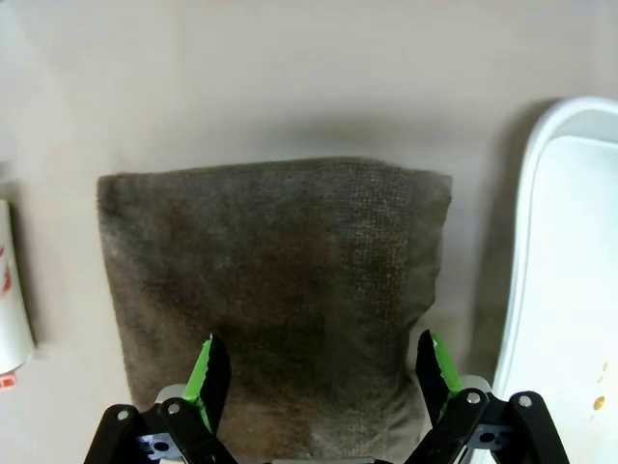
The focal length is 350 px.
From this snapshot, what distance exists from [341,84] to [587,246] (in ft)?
0.498

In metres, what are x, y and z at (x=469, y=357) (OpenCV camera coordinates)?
(0.083, 0.061, 0.163)

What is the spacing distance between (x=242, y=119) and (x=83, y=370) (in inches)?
7.36

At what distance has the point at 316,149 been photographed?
0.501 feet

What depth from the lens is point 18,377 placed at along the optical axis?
7.84 inches

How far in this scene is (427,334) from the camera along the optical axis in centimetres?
12.6

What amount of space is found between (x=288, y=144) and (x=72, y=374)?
8.08 inches

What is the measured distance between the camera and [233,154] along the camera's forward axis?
0.512 ft

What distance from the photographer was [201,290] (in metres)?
0.157

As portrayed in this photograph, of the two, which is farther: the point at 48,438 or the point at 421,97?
the point at 48,438

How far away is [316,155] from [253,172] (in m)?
0.029

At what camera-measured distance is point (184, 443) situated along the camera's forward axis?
79 mm

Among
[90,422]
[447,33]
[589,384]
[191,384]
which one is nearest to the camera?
[191,384]

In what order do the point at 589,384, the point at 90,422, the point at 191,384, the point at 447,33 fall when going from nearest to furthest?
1. the point at 191,384
2. the point at 447,33
3. the point at 589,384
4. the point at 90,422

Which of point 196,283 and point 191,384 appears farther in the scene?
point 196,283

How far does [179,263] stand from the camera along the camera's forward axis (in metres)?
0.156

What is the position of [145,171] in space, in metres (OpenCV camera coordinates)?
(-0.082, -0.033, 0.161)

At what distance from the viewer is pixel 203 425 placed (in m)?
0.086

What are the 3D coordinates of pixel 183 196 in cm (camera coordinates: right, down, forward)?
(-5.6, -1.9, 15.1)

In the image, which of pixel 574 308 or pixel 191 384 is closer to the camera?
pixel 191 384

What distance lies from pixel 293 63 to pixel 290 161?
0.047 meters

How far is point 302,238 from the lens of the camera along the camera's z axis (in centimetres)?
14.5

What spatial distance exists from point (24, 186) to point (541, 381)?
0.333 metres
